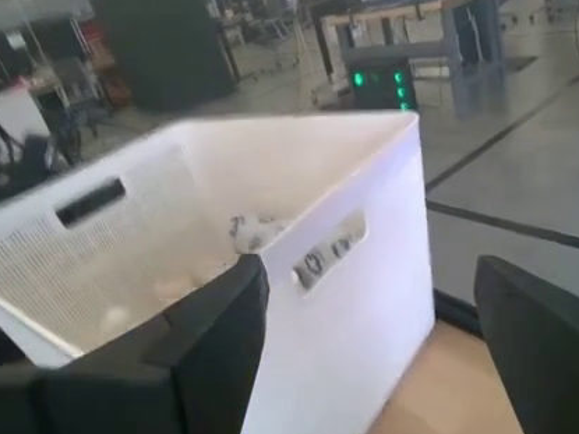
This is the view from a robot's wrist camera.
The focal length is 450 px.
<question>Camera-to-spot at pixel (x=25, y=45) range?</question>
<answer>about 456 centimetres</answer>
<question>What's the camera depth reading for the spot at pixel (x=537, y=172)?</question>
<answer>about 223 centimetres</answer>
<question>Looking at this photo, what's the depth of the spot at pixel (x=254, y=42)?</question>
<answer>about 453 centimetres</answer>
